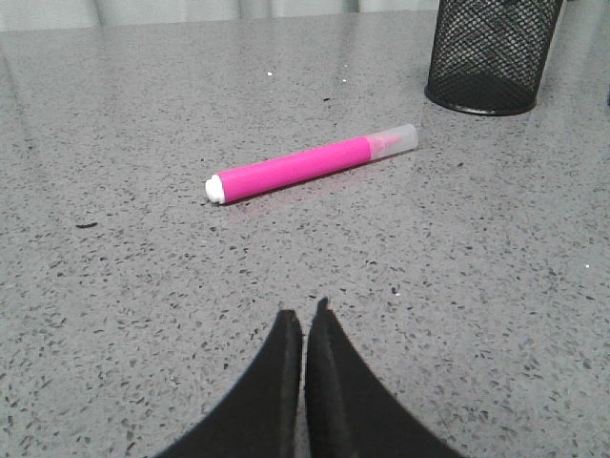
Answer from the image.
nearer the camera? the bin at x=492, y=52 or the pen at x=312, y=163 It's the pen.
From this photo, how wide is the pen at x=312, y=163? Just about 1.6 centimetres.
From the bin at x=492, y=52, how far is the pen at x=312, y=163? Close to 15.9 centimetres.
